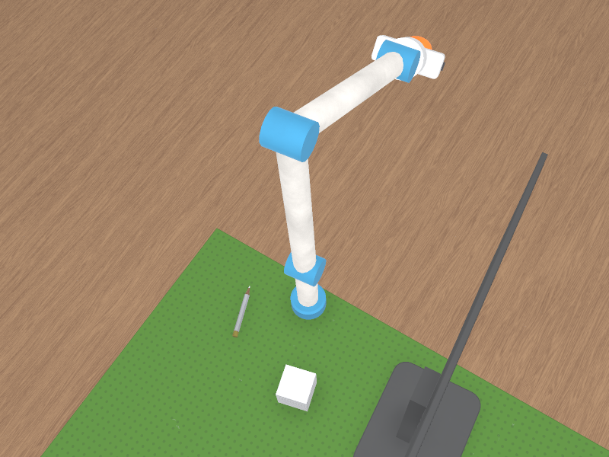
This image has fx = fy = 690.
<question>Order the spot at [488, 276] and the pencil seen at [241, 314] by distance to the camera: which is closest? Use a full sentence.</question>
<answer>Looking at the spot at [488, 276] and the pencil seen at [241, 314], the camera sits closer to the spot at [488, 276].</answer>
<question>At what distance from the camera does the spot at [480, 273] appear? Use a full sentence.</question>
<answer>The distance from the camera to the spot at [480, 273] is 2.12 m.</answer>
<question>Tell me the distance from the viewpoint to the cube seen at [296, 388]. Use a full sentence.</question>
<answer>The distance from the camera to the cube seen at [296, 388] comes out to 1.23 m.</answer>
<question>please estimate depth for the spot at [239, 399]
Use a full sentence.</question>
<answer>In camera coordinates, the spot at [239, 399] has a depth of 1.29 m.</answer>
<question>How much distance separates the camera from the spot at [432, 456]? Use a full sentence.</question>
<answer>As far as I can tell, the spot at [432, 456] is 1.21 m from the camera.</answer>
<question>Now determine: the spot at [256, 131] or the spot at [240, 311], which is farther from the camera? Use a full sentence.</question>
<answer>Of the spot at [256, 131] and the spot at [240, 311], the more remote from the camera is the spot at [256, 131].</answer>
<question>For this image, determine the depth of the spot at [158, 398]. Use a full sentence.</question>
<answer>Looking through the camera, the spot at [158, 398] is about 1.29 m away.</answer>
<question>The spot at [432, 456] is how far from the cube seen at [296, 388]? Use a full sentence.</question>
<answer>The 3D distance between the cube seen at [296, 388] and the spot at [432, 456] comes to 0.27 m.</answer>
